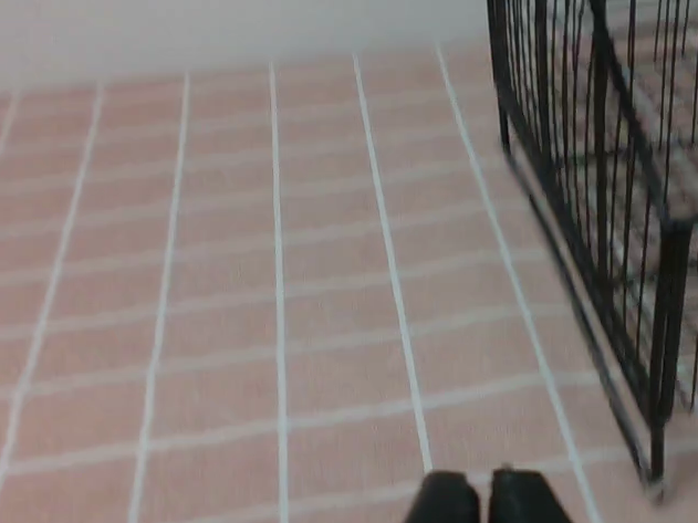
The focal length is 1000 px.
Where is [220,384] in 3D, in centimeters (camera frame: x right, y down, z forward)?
(-4.6, 4.5, 37.0)

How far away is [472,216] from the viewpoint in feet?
1.442

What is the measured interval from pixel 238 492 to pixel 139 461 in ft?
0.128

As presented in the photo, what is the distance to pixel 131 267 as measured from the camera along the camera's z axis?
17.31 inches

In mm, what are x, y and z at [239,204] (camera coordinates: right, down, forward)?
(-50, -26, 471)

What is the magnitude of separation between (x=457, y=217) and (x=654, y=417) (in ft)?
0.573

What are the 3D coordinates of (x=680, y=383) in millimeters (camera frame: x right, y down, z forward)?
(115, 42, 338)

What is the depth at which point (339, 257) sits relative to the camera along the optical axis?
42.7 centimetres

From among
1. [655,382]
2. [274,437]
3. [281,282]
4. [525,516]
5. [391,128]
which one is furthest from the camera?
[391,128]

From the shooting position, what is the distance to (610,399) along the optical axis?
33.3 cm

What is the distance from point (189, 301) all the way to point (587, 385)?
16.6 centimetres

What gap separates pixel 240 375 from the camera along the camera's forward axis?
1.224 ft

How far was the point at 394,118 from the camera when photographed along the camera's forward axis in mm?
519

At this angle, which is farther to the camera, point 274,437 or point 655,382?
point 274,437

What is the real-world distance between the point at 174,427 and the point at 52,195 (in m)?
0.184

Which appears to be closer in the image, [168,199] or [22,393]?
[22,393]

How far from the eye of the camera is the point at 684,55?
527 millimetres

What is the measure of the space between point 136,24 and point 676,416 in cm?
39.4

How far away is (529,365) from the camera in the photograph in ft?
1.171

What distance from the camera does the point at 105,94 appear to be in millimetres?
579

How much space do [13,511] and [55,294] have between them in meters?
0.118

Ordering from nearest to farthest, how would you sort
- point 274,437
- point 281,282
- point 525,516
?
point 525,516 → point 274,437 → point 281,282

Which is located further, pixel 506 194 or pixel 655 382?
pixel 506 194
